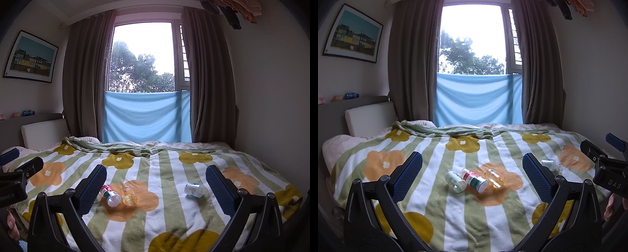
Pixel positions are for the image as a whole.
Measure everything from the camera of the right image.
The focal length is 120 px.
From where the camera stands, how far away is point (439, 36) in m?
1.112

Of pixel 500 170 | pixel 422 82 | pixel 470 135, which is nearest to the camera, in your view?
pixel 500 170

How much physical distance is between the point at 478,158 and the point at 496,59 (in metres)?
1.198

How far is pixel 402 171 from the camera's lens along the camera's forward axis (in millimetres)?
75

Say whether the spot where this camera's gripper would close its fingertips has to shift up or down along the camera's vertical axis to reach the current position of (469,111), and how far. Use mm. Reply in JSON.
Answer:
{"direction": "up", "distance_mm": 123}

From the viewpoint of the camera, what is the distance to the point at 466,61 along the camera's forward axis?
1.324 meters

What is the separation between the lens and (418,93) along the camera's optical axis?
1.106m

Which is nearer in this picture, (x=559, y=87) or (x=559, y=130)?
(x=559, y=130)

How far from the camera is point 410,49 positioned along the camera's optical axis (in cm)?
102.0

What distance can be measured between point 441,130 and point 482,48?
3.559 ft

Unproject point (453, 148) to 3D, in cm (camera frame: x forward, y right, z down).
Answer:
(77.1, -12.9, 19.2)

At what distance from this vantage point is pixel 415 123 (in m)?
0.941

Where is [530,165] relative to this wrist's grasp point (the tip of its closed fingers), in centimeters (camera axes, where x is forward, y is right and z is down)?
(-3.9, 5.1, 0.6)

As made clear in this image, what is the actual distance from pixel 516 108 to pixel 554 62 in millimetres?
799

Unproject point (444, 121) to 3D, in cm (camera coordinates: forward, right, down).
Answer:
(141.2, -34.7, 2.8)

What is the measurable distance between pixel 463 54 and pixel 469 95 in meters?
0.522

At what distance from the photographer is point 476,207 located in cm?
33.8

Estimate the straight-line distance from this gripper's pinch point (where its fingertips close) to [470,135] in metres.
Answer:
0.792

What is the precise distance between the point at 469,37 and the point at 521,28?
2.147ft

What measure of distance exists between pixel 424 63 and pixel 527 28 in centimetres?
126.5

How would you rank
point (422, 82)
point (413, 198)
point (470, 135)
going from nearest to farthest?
1. point (413, 198)
2. point (470, 135)
3. point (422, 82)

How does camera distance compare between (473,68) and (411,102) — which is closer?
(411,102)

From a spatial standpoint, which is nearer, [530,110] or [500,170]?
[500,170]

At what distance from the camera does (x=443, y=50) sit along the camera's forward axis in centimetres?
127.0

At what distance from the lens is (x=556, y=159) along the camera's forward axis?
0.552m

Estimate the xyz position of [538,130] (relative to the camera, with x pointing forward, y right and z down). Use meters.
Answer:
(1.017, 0.617, 0.114)

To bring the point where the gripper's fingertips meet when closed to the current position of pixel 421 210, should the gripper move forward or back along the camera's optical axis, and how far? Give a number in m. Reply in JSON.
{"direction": "forward", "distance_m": 0.158}
